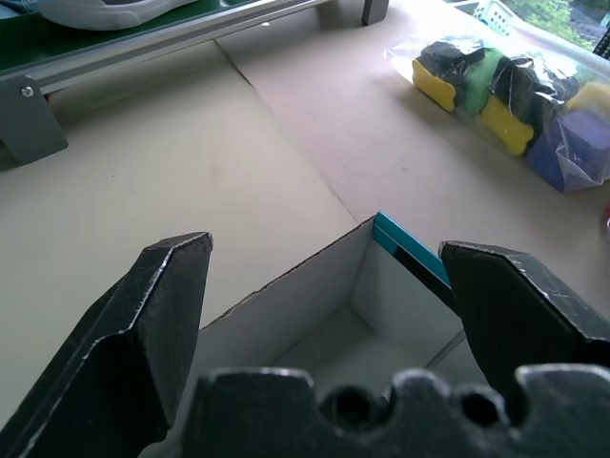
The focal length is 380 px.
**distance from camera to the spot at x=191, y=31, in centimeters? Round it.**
Looks like 35cm.

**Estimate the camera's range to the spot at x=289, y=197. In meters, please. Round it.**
About 0.31m from the camera.

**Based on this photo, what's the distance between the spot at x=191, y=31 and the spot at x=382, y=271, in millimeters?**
About 297mm.

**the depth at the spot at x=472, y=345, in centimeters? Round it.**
Close to 9cm.

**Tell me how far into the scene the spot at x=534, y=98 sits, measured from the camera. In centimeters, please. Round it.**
About 33cm.

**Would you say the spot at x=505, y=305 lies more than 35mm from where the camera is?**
Yes.

